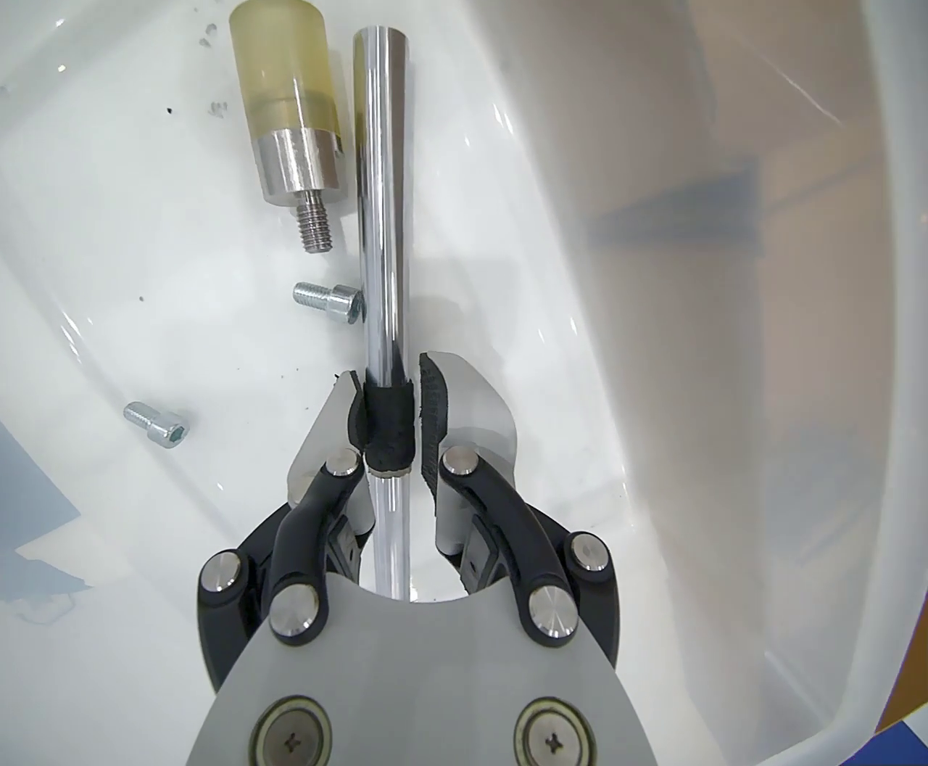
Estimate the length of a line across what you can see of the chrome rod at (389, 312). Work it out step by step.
Real span ~ 1.4 cm
Endpoints: (363, 313), (407, 312)
Apparent span = sqrt((407 - 363)**2 + (313 - 312)**2) = 44 px
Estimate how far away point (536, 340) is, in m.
0.134
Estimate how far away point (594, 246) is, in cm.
11.2
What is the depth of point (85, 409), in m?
0.133
